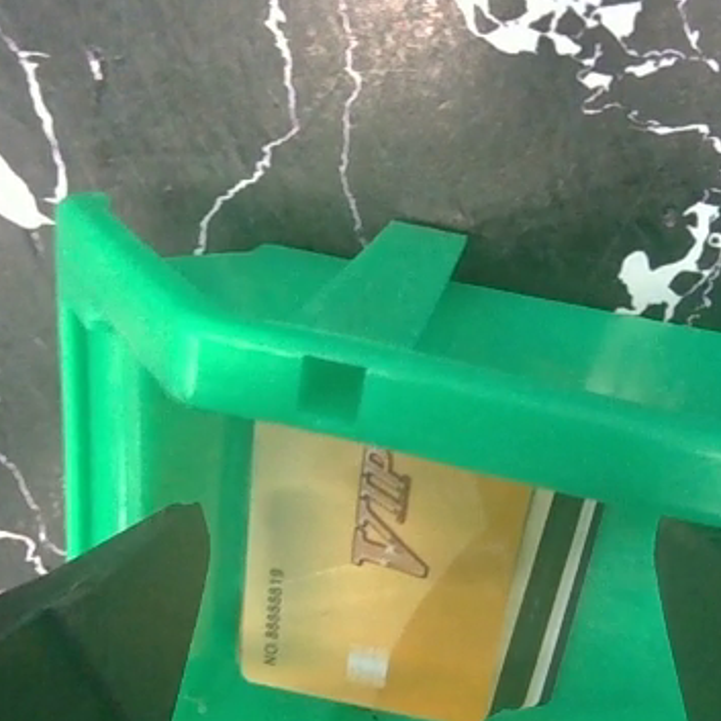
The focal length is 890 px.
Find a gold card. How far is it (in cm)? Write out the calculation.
Pixel: (382, 532)
Edges: (248, 550), (515, 608)
Size in pixels = √((515 - 248)² + (608 - 550)²) = 273 px
Real size ≈ 5.6 cm
Distance from the camera = focal length × real size / size in pixels = 890 × 5.6 / 273 = 18.3 cm
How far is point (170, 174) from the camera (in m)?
0.167
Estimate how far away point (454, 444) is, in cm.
10.2
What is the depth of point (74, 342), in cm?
13.8
